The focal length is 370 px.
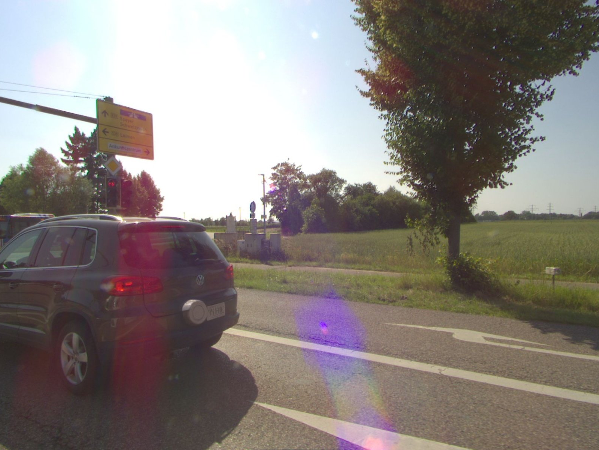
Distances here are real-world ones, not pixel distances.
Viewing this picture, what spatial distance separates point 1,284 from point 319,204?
43633mm

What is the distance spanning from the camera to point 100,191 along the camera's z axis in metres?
60.2

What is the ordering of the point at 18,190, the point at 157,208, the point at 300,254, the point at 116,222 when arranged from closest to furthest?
the point at 116,222 → the point at 300,254 → the point at 18,190 → the point at 157,208

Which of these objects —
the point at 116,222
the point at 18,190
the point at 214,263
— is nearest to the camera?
the point at 116,222

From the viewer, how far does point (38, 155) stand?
146 ft

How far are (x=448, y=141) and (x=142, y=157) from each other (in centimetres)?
1289

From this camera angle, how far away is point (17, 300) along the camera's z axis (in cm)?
393

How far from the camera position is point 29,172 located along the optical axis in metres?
42.3

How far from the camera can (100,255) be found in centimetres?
333

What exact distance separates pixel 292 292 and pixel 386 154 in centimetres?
436

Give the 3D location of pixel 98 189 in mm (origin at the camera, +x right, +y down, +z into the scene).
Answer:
(-33105, -5591, 59886)

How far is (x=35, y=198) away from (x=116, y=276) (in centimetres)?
4930

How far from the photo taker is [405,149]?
921 centimetres

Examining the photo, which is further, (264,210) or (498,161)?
(264,210)

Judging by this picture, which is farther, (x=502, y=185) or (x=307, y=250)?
(x=307, y=250)

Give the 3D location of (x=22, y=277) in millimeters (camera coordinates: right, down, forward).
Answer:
(-2956, 537, 3854)

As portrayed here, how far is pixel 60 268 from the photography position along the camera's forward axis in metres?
3.63

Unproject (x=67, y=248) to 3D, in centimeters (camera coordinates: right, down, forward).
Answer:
(-238, 23, 371)

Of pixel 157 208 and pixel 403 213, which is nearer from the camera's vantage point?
pixel 403 213

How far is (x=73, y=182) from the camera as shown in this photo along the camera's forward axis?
45.8m

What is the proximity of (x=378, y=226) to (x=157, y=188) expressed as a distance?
156 feet

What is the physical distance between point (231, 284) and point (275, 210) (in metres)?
65.9

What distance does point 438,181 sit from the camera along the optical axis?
8.71 meters
